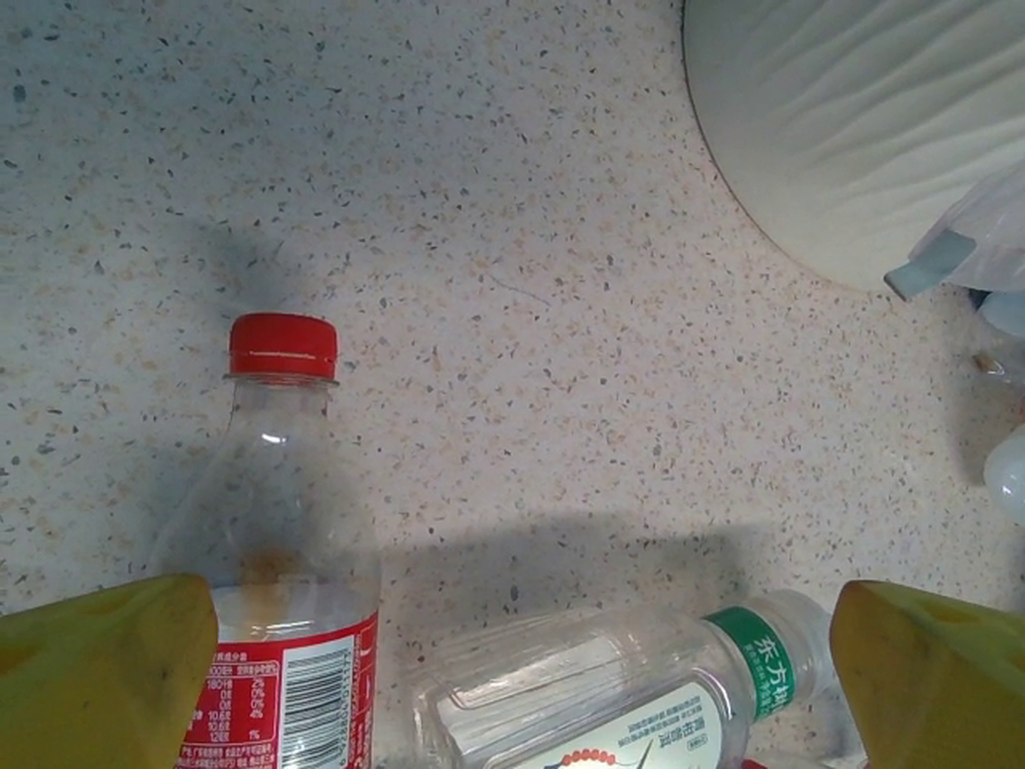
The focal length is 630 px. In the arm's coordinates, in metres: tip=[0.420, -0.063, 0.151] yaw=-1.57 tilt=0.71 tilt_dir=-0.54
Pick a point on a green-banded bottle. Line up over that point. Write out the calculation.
Green-banded bottle: pixel (641, 689)
Where the gripper would land: (363, 524)
Offset right in the image: about 0.077 m
Offset up in the image: about -0.048 m
Image right, in the arm's axes = (cos(yaw), sin(yaw)) = (cos(-1.57), sin(-1.57)) = (0.001, -1.000)
Image up, in the arm's axes = (-sin(yaw), cos(yaw)) = (1.000, 0.001)
Move = offset right * image right + offset up * image up = 0.077 * (0.001, -1.000) + (-0.048) * (1.000, 0.001) = (-0.048, -0.077) m
Target = tip + move = (0.420, -0.063) + (-0.048, -0.077) = (0.372, -0.140) m
Length of the move = sqrt((-0.048)^2 + (-0.077)^2) = 0.091 m
Lined up to begin with (within 0.02 m)? 0.091 >= 0.02, so no
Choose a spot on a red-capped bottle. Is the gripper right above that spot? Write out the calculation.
Red-capped bottle: pixel (285, 481)
Where the gripper would land: (363, 524)
Offset right in the image: about -0.029 m
Offset up in the image: about 0.016 m
Image right, in the arm's axes = (cos(yaw), sin(yaw)) = (cos(-1.57), sin(-1.57)) = (0.001, -1.000)
Image up, in the arm's axes = (-sin(yaw), cos(yaw)) = (1.000, 0.001)
Move = offset right * image right + offset up * image up = -0.029 * (0.001, -1.000) + 0.016 * (1.000, 0.001) = (0.016, 0.029) m
Target = tip + move = (0.420, -0.063) + (0.016, 0.029) = (0.436, -0.034) m
Length of the move = sqrt(0.016^2 + 0.029^2) = 0.033 m
Lined up (within 0.02 m)? 0.033 >= 0.02, so no
